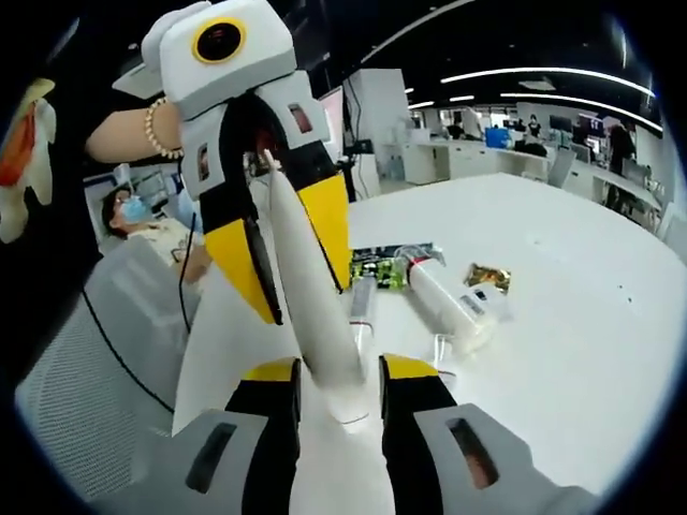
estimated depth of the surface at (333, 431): 146mm
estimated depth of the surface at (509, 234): 350mm
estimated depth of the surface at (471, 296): 193mm
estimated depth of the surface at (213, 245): 90mm
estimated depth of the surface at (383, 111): 3851mm
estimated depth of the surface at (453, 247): 354mm
